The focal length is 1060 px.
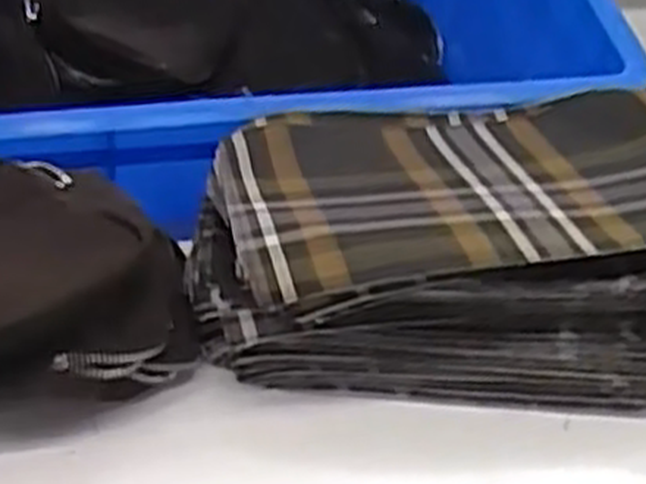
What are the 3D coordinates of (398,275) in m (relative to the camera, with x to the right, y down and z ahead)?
(0.034, 0.016, 0.487)

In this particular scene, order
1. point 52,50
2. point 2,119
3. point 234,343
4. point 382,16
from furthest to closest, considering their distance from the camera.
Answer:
1. point 382,16
2. point 52,50
3. point 2,119
4. point 234,343

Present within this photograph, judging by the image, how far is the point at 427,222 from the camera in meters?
0.51

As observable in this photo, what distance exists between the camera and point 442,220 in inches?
20.20

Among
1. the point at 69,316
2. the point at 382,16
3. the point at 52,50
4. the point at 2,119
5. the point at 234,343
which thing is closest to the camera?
the point at 69,316

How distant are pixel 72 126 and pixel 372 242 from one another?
7.89 inches

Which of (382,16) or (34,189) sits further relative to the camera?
(382,16)

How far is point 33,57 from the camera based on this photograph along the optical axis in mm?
743

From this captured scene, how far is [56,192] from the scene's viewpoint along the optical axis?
1.732 ft

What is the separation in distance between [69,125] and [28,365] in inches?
7.54

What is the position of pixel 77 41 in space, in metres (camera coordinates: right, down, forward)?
(-0.171, -0.138, 0.738)

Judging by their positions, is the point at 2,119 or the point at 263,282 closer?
the point at 263,282

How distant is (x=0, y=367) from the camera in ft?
1.45

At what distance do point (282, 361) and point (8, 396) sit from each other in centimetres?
13.0

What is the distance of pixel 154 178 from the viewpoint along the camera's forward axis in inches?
25.01

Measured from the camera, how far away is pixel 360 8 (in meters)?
0.88

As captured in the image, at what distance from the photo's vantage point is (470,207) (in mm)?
530

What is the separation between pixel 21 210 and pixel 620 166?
31.0cm

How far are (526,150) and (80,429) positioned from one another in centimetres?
28.6

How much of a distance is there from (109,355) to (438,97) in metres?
0.28

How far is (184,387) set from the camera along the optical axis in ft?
1.62

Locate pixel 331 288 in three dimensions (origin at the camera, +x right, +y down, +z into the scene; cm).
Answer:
(0.3, 2.1, 48.1)
